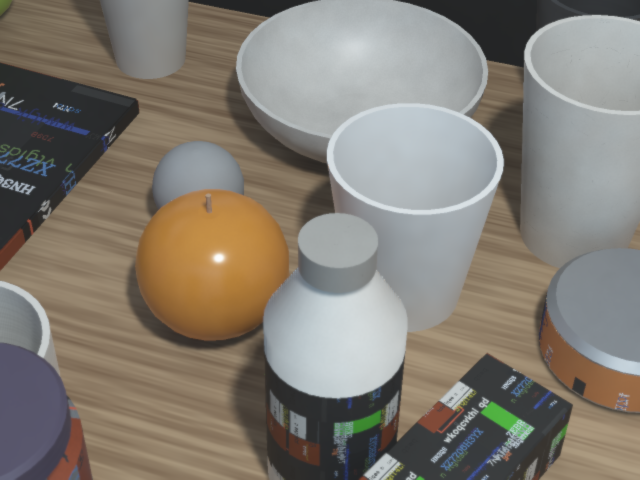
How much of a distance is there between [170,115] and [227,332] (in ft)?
0.69

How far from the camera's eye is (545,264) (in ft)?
2.06

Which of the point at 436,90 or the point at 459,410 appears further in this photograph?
the point at 436,90

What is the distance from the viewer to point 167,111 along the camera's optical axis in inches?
28.47

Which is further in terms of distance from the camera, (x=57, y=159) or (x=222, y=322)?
(x=57, y=159)

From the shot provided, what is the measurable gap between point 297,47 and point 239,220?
0.716 ft

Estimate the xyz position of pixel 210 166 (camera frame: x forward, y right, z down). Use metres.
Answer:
(0.610, -0.058, -0.039)

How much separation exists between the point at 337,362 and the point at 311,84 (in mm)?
328

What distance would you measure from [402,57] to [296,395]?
341mm

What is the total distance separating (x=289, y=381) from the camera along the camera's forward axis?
0.45m

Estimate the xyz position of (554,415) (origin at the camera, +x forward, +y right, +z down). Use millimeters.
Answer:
(503, 102, 76)

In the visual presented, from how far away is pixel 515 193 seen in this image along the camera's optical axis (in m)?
0.67

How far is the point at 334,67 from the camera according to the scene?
0.74 meters

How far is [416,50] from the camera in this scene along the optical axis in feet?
2.41

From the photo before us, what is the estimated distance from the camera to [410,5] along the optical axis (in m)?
0.73

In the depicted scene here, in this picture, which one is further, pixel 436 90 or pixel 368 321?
pixel 436 90

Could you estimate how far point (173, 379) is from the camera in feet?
1.85
